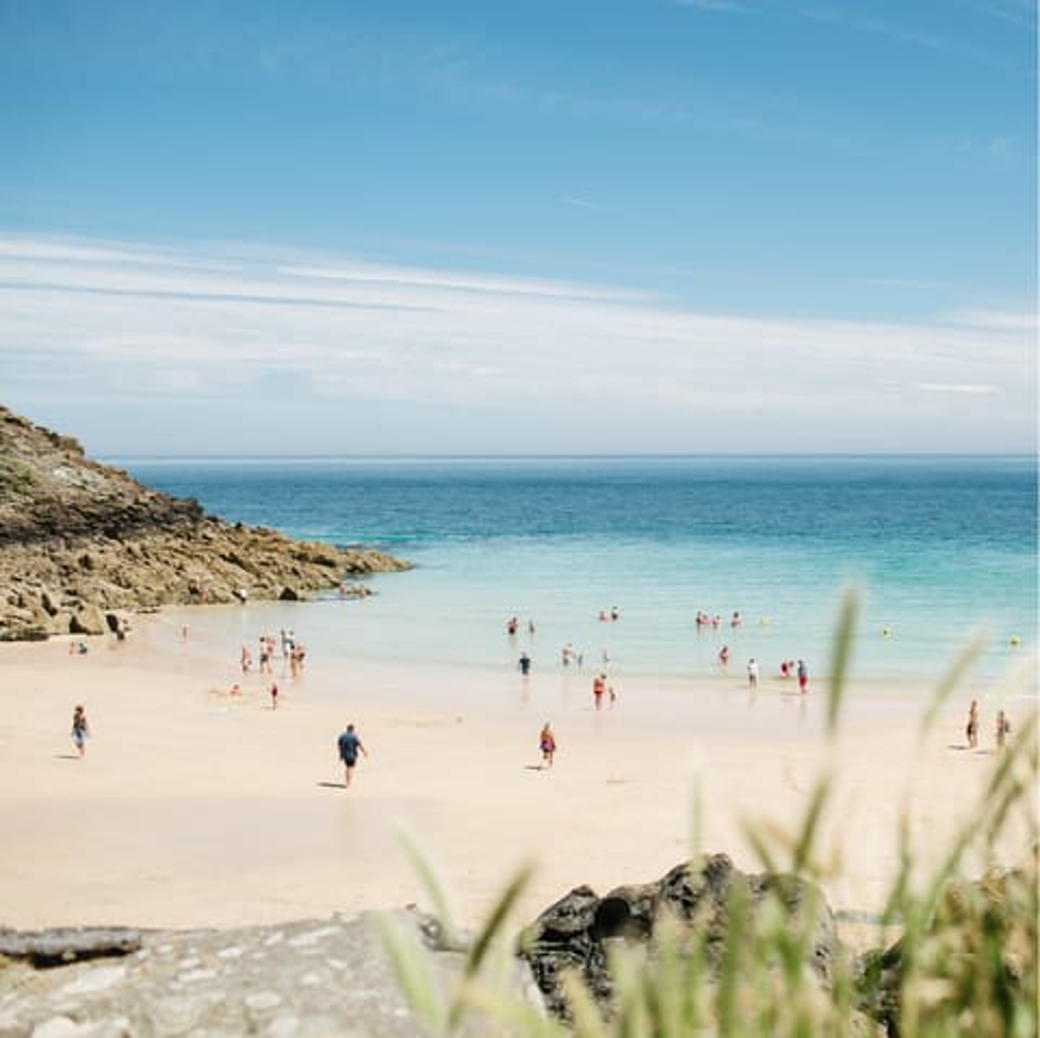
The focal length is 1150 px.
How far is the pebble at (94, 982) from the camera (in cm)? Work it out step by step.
Endpoints: (62, 990), (126, 972)
Actual size ≈ 34.3 cm
Apparent size = √((126 - 62)² + (990 - 972)²) = 66 px
Depth = focal length · actual size / apparent size = 1150 · 34.3 / 66 = 597.7 cm
